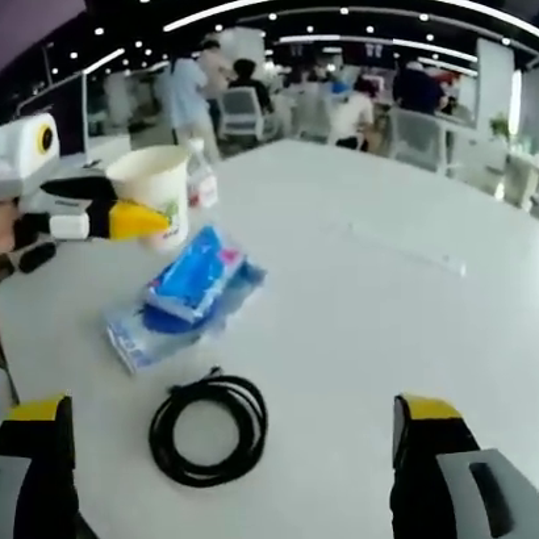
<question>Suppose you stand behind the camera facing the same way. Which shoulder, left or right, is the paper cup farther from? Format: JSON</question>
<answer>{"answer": "right"}</answer>
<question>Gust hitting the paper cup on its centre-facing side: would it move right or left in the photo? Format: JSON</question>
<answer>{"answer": "left"}</answer>
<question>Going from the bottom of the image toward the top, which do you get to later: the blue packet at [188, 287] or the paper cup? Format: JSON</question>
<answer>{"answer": "the paper cup"}</answer>
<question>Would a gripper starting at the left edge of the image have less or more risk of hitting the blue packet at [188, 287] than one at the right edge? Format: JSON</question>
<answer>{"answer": "more"}</answer>
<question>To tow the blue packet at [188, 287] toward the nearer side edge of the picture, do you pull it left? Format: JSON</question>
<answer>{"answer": "yes"}</answer>
